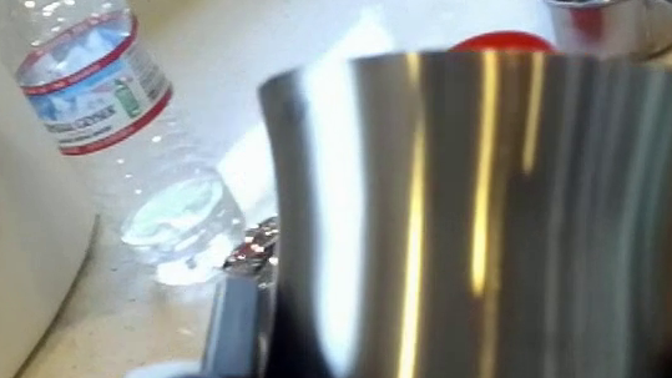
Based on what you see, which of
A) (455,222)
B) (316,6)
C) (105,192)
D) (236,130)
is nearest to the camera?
(455,222)

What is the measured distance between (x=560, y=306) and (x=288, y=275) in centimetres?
4.1

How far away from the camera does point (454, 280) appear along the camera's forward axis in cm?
12.1

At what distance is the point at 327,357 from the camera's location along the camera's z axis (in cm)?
12.8

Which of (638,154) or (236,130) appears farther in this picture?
(236,130)

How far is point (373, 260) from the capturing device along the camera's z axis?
0.411 feet

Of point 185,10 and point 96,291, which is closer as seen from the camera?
point 96,291

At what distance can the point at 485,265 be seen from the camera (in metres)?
0.121

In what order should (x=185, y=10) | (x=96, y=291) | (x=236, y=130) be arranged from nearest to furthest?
(x=96, y=291) → (x=236, y=130) → (x=185, y=10)

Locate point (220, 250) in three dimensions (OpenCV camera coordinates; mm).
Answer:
(-61, 32, 475)

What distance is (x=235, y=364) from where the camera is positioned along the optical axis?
128 millimetres

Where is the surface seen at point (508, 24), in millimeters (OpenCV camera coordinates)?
(107, -103, 582)

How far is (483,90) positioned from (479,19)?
49.8 centimetres

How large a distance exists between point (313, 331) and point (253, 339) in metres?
0.011

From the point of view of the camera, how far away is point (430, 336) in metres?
0.121

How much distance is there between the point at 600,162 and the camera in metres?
0.122

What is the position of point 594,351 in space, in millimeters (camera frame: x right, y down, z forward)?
(34, 22, 122)

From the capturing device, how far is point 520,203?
4.74 inches

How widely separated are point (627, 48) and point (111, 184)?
274mm

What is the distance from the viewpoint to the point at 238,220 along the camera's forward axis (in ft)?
1.607

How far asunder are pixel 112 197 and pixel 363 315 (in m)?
0.346

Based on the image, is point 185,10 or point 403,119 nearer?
point 403,119
